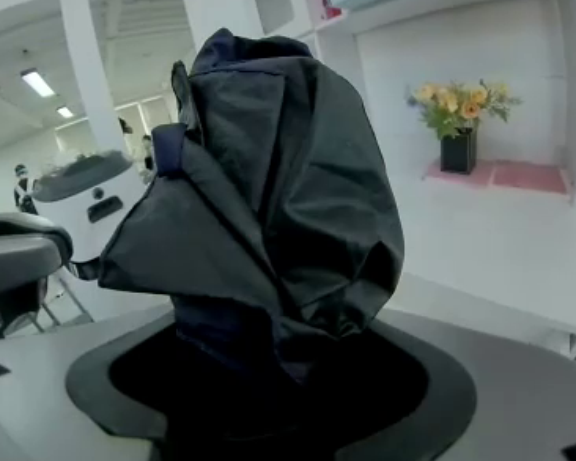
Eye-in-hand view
<question>Between point 170,30 and the folded black umbrella located at 265,181, which is at greater depth?</question>
<answer>Point 170,30 is further.</answer>
<question>Compared to point 158,257, how much farther from the lens is point 430,159?</question>
<answer>by 67.9 centimeters</answer>
<question>From where the camera sits, does point 450,210 lie nearer than point 134,268? Answer yes or no.</question>
<answer>No.</answer>
